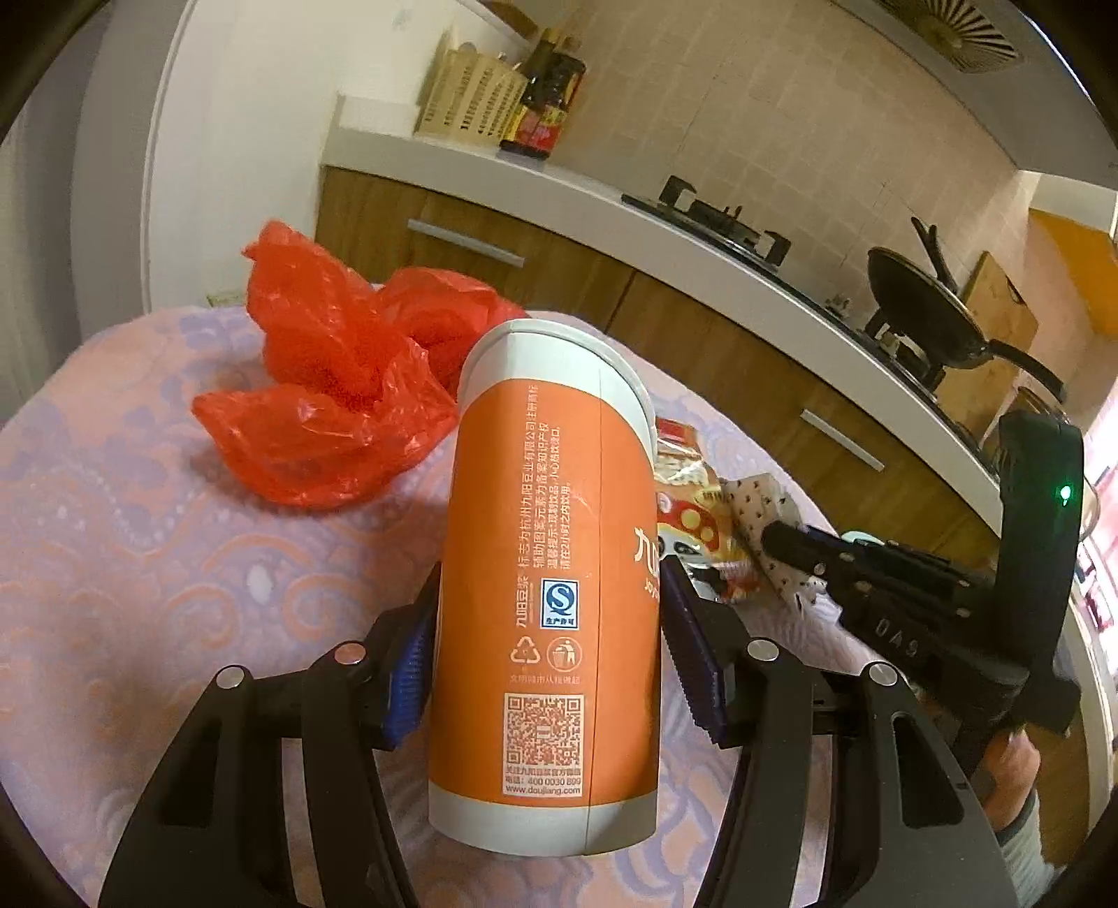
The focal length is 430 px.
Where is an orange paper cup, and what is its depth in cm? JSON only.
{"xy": [553, 580], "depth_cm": 8.4}
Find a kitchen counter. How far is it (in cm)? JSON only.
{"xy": [629, 217], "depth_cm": 35.1}
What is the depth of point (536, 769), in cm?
6.4
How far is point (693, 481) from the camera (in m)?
0.227
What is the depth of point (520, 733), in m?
0.068
